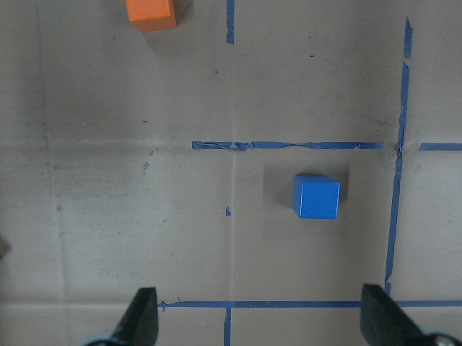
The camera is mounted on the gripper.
Question: how much left or right till im lined up with the blue block at (316, 192)
In cm, please. Just the number. Count right as positive.
Answer: +9.3

Question: Please estimate how far the blue block at (316, 192) lies ahead of the gripper tips along its pointing axis. In cm, please. Just the number.
Answer: 26.4

